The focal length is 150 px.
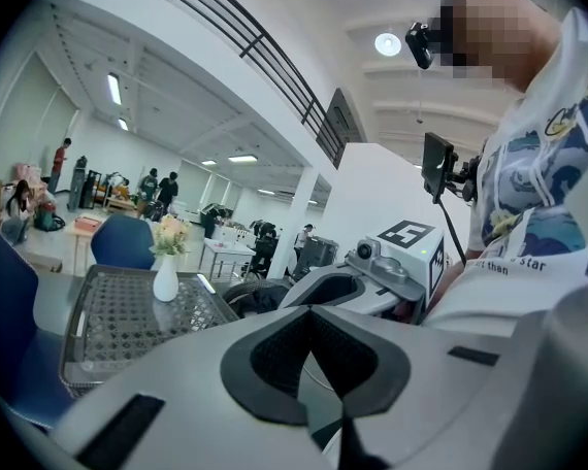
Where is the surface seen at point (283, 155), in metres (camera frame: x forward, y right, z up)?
(3.529, -0.281, 1.938)

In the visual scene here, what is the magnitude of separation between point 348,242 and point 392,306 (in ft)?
11.159

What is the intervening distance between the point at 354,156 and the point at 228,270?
3903 mm

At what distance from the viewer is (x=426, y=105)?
2.914 meters

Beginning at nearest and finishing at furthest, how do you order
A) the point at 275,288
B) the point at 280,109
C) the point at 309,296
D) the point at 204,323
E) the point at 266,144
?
the point at 309,296 → the point at 204,323 → the point at 275,288 → the point at 280,109 → the point at 266,144

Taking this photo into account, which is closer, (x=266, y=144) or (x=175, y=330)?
(x=175, y=330)

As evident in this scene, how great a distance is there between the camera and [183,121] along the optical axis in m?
2.768

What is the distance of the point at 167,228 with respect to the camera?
506 mm

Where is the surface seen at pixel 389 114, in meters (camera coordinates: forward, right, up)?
(4.094, 3.327, 4.285)

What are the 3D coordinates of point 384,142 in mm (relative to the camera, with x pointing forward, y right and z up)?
(5417, 3802, 3951)

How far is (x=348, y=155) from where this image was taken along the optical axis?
358.7 cm

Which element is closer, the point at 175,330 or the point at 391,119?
the point at 175,330

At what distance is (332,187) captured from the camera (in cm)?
372.3

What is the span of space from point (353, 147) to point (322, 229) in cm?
228.5

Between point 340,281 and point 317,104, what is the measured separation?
3.695 m

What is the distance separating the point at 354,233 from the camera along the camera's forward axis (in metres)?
3.292

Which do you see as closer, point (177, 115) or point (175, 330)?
point (175, 330)

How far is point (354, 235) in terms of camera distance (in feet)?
10.781

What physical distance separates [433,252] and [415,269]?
28 millimetres

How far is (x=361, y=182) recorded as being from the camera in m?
3.337

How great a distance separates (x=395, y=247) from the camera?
151 millimetres

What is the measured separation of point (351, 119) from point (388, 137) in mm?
1754

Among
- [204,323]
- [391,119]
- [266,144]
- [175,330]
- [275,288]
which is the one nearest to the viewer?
[175,330]
